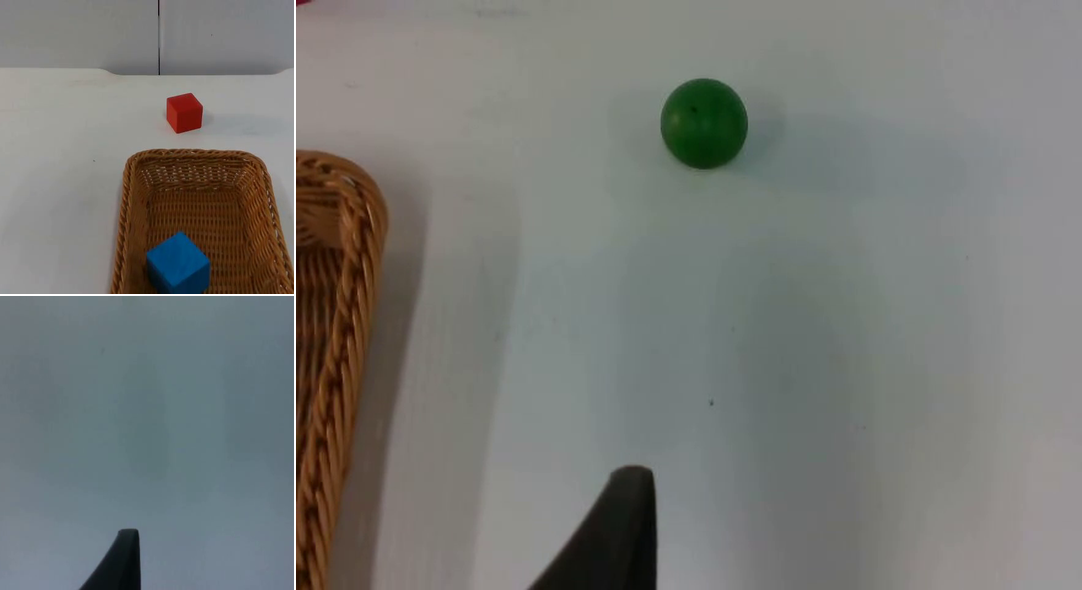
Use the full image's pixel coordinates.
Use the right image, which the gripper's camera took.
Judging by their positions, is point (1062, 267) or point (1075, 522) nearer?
point (1075, 522)

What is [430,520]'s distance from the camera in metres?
0.352

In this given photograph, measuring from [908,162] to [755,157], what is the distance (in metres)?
0.080

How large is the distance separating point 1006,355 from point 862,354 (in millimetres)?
69

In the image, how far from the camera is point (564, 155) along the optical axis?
40.2 centimetres

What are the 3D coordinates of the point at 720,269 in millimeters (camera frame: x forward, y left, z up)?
(381, -17, 25)

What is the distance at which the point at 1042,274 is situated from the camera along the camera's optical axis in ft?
1.231

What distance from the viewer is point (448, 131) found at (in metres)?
0.408

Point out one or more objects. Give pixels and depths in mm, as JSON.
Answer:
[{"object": "small green ball", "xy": [704, 121], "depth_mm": 365}]

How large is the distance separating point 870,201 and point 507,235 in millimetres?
190

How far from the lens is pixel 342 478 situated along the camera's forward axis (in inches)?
12.40

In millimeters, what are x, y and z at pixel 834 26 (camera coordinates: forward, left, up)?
(418, -81, 161)

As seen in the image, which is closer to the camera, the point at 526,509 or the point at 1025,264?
the point at 526,509

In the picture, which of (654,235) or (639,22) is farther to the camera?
(639,22)

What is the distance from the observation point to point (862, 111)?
1.322 ft

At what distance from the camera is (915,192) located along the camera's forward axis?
389 mm

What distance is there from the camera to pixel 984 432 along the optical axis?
35.5 cm

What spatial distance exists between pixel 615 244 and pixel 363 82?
6.79 inches
